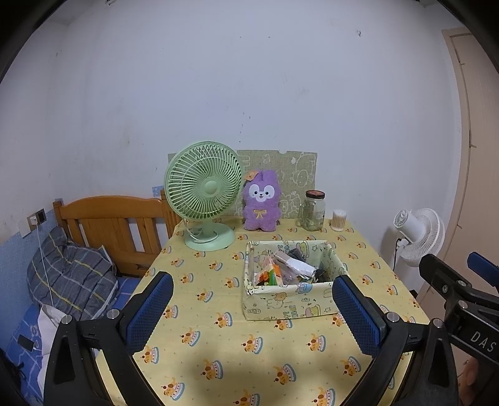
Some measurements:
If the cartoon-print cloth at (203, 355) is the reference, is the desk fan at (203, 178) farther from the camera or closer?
farther
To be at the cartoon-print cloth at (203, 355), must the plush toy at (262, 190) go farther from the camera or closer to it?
closer
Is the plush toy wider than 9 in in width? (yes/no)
no
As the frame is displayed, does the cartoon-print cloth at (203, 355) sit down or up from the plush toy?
down
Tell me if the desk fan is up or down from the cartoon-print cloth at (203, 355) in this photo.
up
